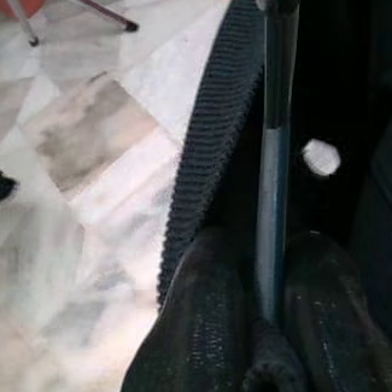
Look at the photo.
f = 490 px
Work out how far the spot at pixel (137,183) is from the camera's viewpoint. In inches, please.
About 45.7 in

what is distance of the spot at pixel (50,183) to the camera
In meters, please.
About 1.318 m

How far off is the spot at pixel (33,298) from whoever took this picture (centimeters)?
About 121.0 cm

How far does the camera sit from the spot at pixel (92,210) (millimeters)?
About 1205 mm

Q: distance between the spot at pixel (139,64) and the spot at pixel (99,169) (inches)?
About 11.7 in

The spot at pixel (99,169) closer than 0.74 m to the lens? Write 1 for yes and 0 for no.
0

